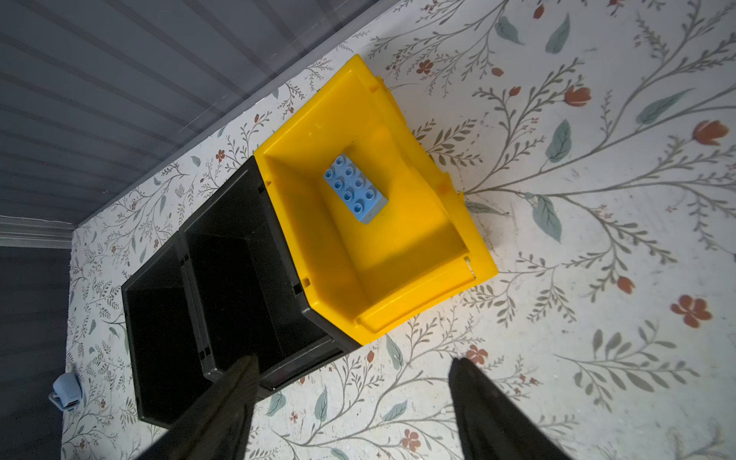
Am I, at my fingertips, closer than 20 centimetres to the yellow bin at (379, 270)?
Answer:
Yep.
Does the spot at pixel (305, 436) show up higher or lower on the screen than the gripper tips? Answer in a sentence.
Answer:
In the picture, the spot at pixel (305, 436) appears lower than the gripper tips.
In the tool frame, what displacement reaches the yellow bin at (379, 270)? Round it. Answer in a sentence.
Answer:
Move 2 centimetres right, 6 centimetres down and 14 centimetres forward.
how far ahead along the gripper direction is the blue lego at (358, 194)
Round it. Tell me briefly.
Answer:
Looks like 17 centimetres.
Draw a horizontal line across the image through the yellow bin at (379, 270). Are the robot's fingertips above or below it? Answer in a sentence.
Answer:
The robot's fingertips appear below the yellow bin at (379, 270) in the image.
